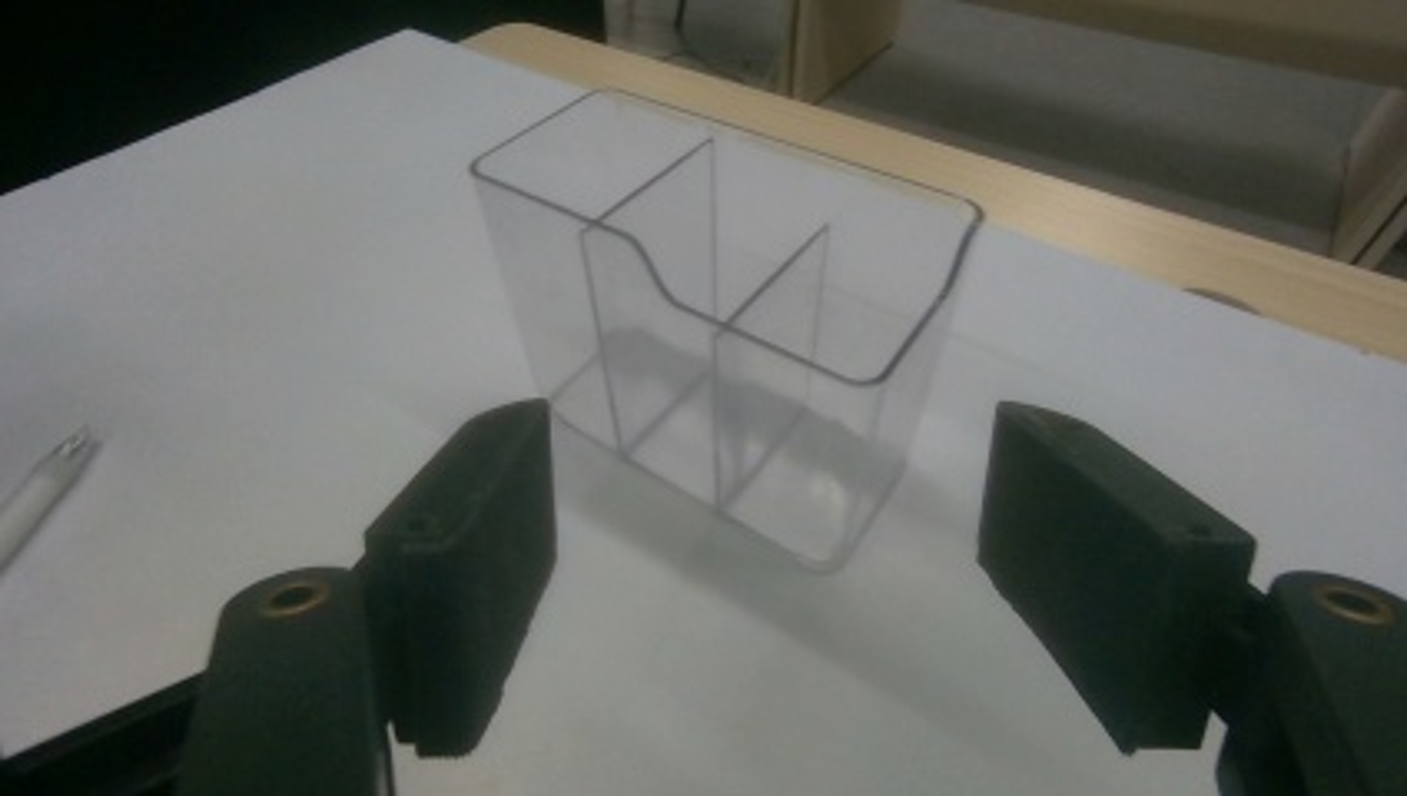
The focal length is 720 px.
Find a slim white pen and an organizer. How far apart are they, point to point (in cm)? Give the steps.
Slim white pen: pixel (51, 489), depth: about 25.3 cm
Organizer: pixel (731, 270), depth: about 23.9 cm
Gap across the image: about 25.1 cm
Depth gap = 25.3 - 23.9 = 1.4 cm
Distance = sqrt(gap across the image^2 + depth gap^2) = sqrt(25.1^2 + 1.4^2) = 25.1 cm
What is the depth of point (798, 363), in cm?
16.6
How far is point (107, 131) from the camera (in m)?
0.807
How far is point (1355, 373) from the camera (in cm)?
28.0
